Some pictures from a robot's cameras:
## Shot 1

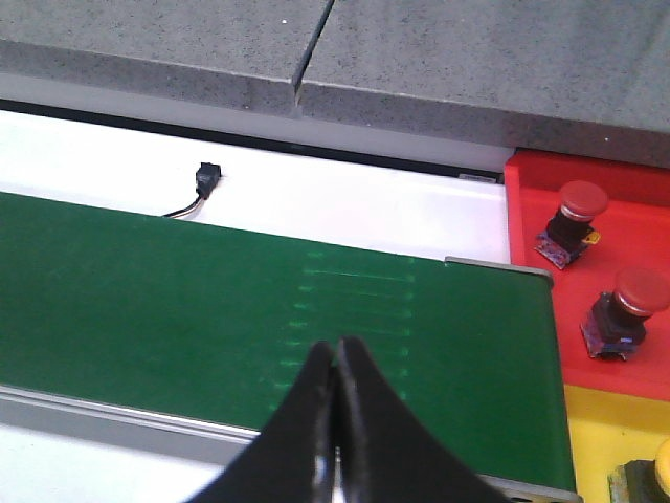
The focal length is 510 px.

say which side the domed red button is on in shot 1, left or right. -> right
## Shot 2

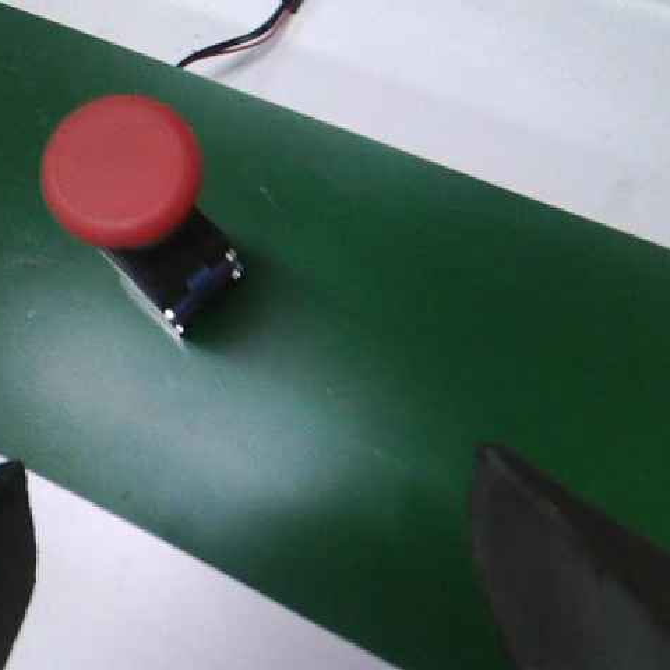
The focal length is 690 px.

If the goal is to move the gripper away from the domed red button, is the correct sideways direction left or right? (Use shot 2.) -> right
